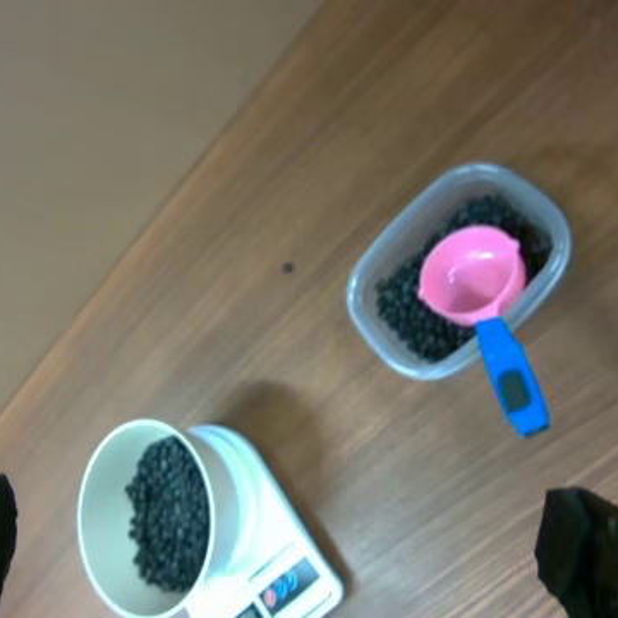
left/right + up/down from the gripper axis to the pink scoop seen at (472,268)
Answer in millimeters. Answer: 143 millimeters right and 80 millimeters down.
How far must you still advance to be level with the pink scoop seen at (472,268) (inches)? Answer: About 13.2 inches.
